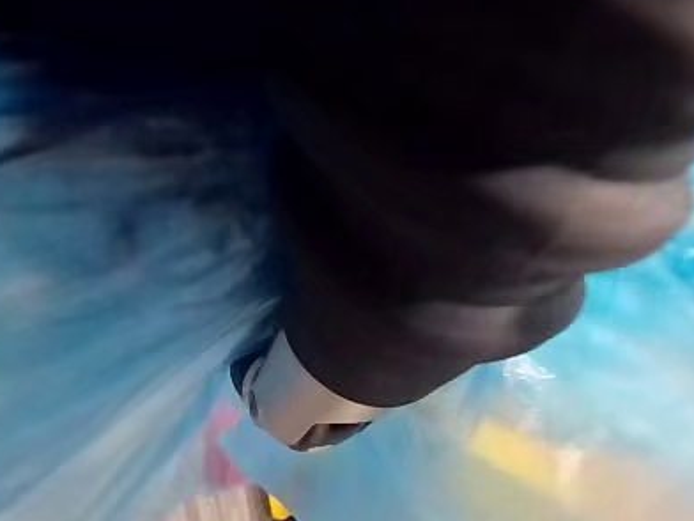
If I'm looking through this camera, how far away is pixel column 661, row 468 (millimetres)? A rough figure will do. Tell me briefly. Answer: About 166 mm.
Is pixel column 64, row 498 in excess of 250 mm from the lens? Answer yes or no. Answer: no
Is it more than 100 mm from the camera to pixel column 494, row 323? Answer yes or no. Answer: no
